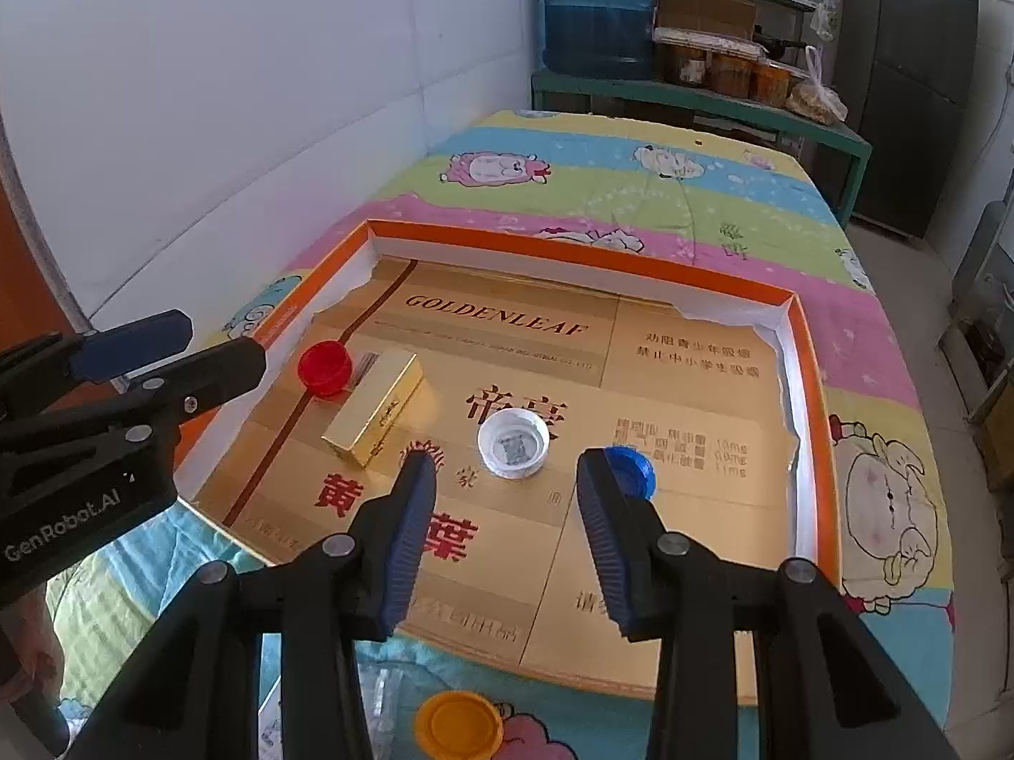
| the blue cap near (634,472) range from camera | 17.4 cm |
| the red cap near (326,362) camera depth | 22.2 cm |
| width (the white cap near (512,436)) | 3.1 cm |
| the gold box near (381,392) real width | 2.5 cm |
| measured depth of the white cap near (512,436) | 18.9 cm |
